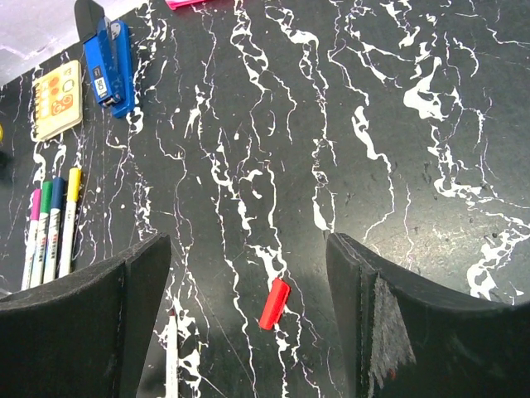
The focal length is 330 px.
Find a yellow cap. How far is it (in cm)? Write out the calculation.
Position in the image: (74, 177)
Endpoints: (72, 200), (75, 167)
Size in pixels = √((75 − 72)² + (200 − 167)²) = 33 px
Real size ≈ 4.2 cm
Depth = focal length × real size ÷ size in pixels = 330 × 4.2 ÷ 33 = 42.0 cm
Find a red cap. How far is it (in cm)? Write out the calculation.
Position in the image: (280, 290)
Endpoints: (267, 329), (283, 281)
Size in pixels = √((283 − 267)² + (329 − 281)²) = 51 px
Real size ≈ 4.1 cm
Depth = focal length × real size ÷ size in pixels = 330 × 4.1 ÷ 51 = 26.5 cm
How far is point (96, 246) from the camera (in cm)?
36.9
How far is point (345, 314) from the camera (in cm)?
11.9
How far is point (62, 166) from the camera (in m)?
0.426
